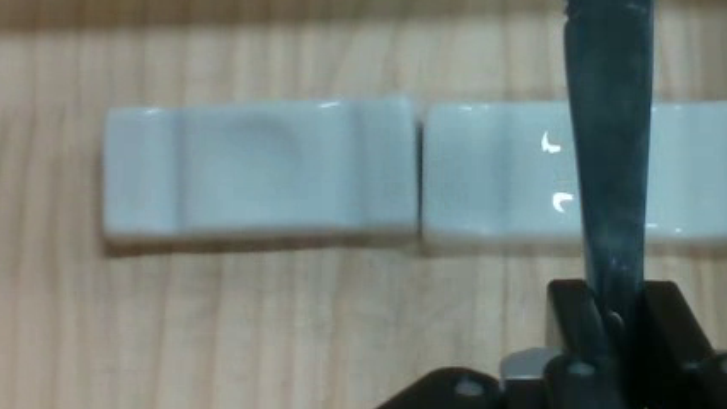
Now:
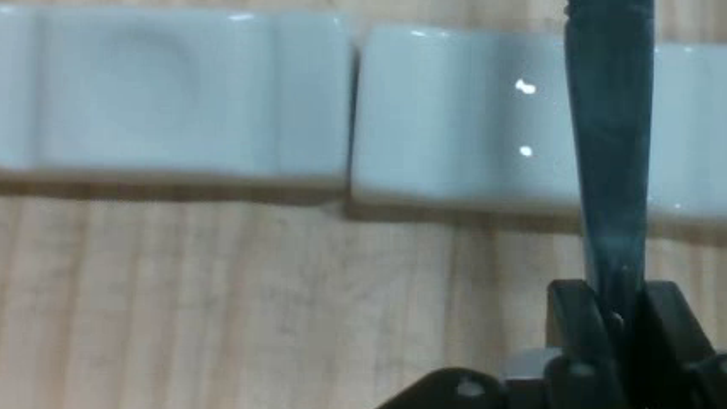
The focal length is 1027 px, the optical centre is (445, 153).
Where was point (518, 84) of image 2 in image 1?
[547, 145]
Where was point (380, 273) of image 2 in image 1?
[449, 297]
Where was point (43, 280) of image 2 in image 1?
[190, 317]
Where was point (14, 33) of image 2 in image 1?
[159, 130]
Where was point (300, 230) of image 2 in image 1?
[384, 267]
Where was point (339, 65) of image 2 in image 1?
[407, 138]
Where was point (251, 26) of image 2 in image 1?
[338, 111]
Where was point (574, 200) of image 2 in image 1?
hidden
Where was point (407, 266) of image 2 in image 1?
[470, 291]
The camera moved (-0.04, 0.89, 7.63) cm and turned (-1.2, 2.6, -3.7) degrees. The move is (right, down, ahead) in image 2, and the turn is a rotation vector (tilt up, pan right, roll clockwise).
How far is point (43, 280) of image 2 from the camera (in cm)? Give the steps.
Match in image 1: (190, 317)
Lens distortion: small
Without the rotation = (190, 317) rotated by (1.2, -2.6, 3.7) degrees = (131, 279)
Disparity in x = 131 − 43 = 88 px
Pixels from centre = 131 − 445 = -314 px
Depth = (focal length × move right − pixels from centre × move ahead) ÷ disparity = (1027 × (-0.04) − (-314) × 7.63) ÷ 88 = (-41.08 − (-2395.82)) ÷ 88 = 2354.74 ÷ 88 = 26.8 cm
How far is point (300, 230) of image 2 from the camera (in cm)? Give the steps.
Match in image 1: (384, 267)
Lens distortion: small
Without the rotation = (384, 267) rotated by (1.2, -2.6, 3.7) degrees = (331, 240)
Disparity in x = 331 − 300 = 31 px
Pixels from centre = 331 − 445 = -114 px
Depth = (focal length × move right − pixels from centre × move ahead) ÷ disparity = (1027 × (-0.04) − (-114) × 7.63) ÷ 31 = (-41.08 − (-869.82)) ÷ 31 = 828.74 ÷ 31 = 26.7 cm
